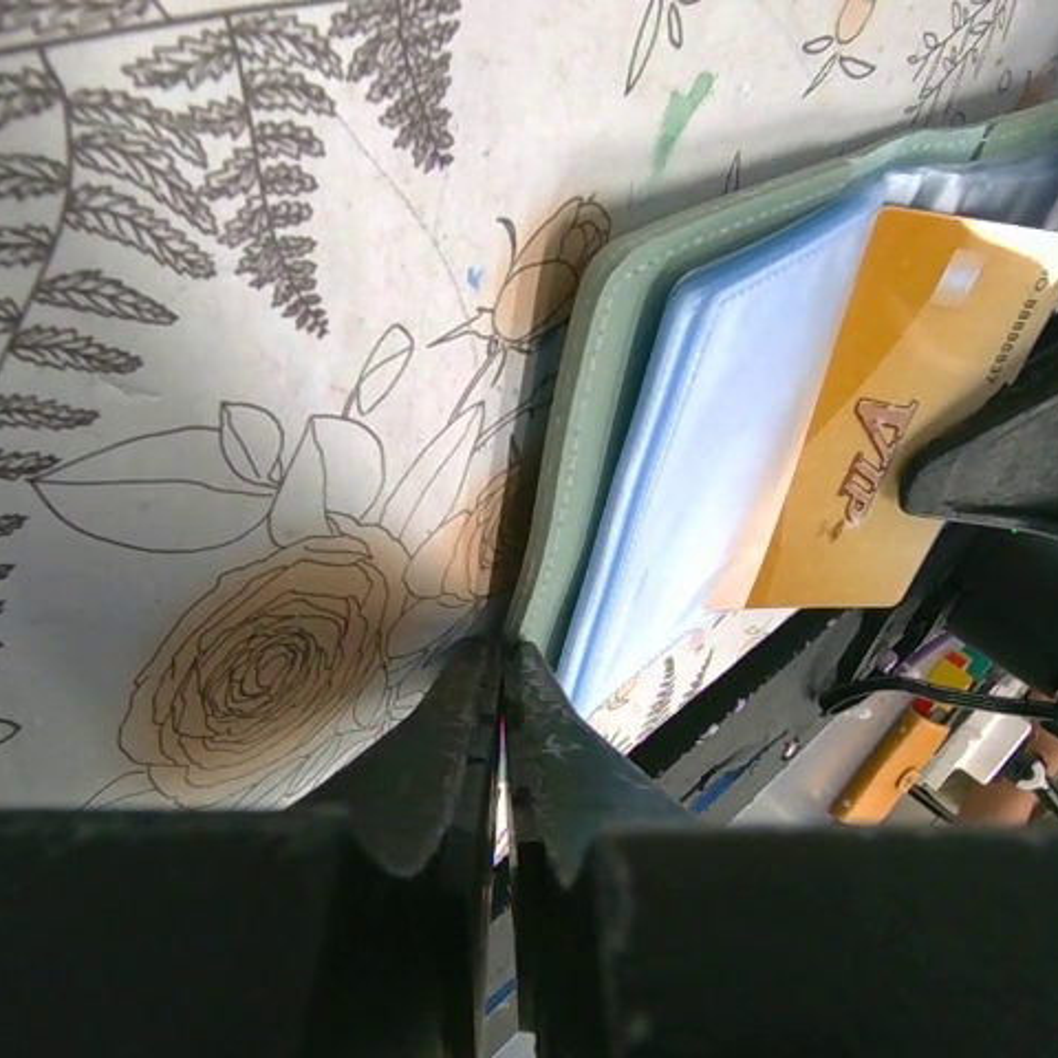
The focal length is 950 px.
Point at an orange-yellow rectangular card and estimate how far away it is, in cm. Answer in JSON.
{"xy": [951, 303], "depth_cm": 16.8}
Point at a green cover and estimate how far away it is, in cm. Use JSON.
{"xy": [640, 265], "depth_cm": 11.3}
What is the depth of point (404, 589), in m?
0.125
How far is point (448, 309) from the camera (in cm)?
10.0
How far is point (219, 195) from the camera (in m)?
0.074
